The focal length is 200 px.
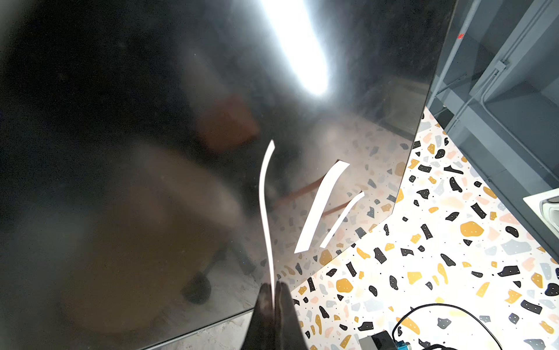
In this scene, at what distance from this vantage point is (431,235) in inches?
28.24

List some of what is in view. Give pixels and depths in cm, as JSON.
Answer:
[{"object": "monitor", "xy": [121, 121], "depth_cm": 5.4}]

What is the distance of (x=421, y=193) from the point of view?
0.756m

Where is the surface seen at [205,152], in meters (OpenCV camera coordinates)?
(-0.027, -0.010, 0.075)

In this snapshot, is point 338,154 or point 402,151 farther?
point 402,151

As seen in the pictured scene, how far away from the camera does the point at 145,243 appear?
0.311 feet

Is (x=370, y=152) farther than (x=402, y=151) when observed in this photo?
No

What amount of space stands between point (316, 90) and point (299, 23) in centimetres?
2.5

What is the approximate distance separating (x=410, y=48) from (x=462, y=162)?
2.926ft

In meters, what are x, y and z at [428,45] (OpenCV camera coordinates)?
(0.078, -0.065, 0.100)

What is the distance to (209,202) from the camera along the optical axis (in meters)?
0.096

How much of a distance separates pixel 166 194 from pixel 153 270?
0.062 m

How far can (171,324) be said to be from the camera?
201mm

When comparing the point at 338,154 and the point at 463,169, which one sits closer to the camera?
the point at 338,154

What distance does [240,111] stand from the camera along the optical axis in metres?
0.070

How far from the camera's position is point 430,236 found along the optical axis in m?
0.719

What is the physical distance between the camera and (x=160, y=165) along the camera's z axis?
0.227 ft

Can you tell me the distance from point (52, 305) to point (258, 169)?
0.390ft
